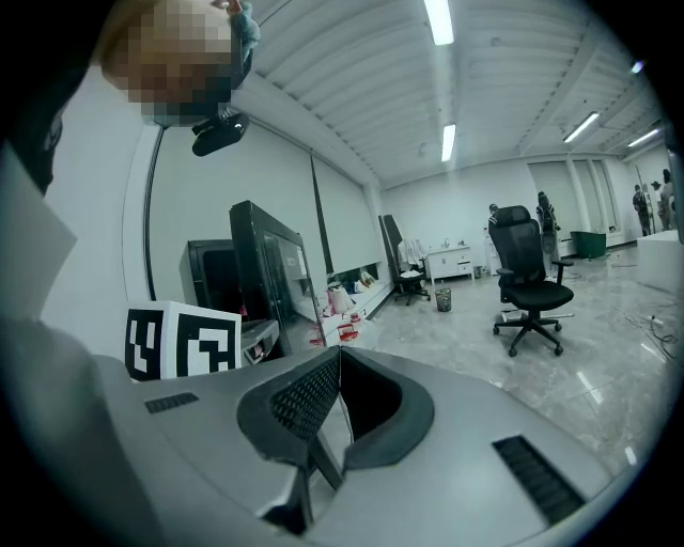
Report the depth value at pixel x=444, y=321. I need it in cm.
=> 182.0 cm
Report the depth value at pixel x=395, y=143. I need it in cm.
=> 257.0 cm
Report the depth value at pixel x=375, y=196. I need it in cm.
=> 376.8 cm
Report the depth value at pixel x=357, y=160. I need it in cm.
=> 290.5 cm
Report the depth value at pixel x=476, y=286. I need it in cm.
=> 269.3 cm
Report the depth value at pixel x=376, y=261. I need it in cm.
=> 367.3 cm
